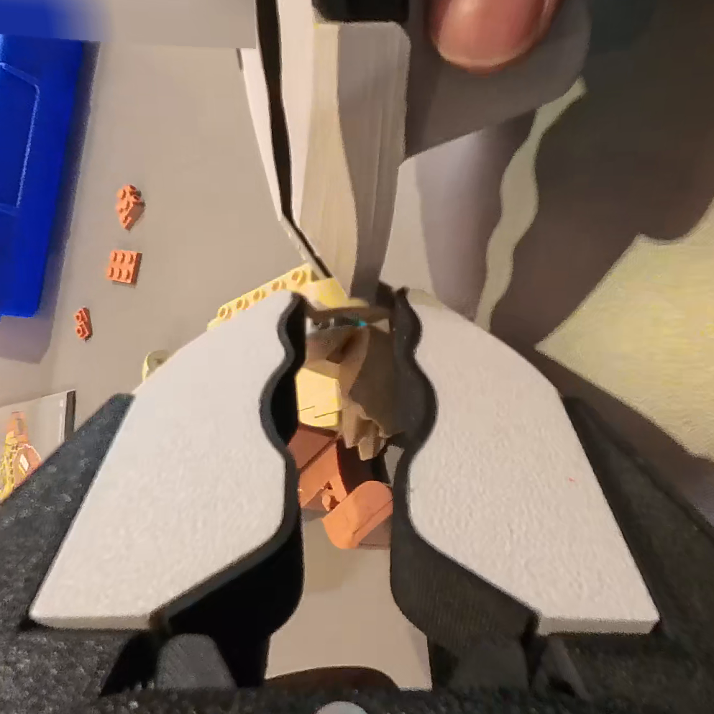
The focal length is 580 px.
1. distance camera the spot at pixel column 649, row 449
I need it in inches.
5.5 inches
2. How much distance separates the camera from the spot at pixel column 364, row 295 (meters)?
0.129 meters
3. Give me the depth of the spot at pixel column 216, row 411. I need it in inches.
3.5 inches
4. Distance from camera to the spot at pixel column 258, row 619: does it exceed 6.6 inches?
no
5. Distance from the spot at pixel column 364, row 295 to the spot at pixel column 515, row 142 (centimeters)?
7.9 centimeters
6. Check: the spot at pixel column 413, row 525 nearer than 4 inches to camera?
yes
